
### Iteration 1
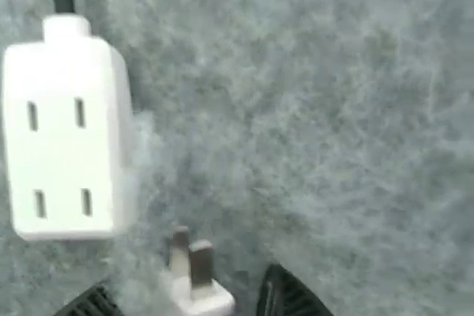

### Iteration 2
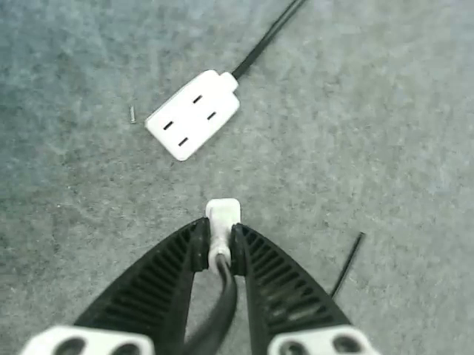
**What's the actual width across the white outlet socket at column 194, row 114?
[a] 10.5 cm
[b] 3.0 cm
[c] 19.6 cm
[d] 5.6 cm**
[b] 3.0 cm

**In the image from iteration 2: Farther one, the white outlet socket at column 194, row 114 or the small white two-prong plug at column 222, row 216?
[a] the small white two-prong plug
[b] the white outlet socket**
[b] the white outlet socket

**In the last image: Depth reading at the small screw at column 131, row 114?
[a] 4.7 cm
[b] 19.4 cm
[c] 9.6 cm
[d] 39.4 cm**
[b] 19.4 cm

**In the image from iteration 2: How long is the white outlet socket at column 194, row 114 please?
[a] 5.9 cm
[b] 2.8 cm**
[a] 5.9 cm

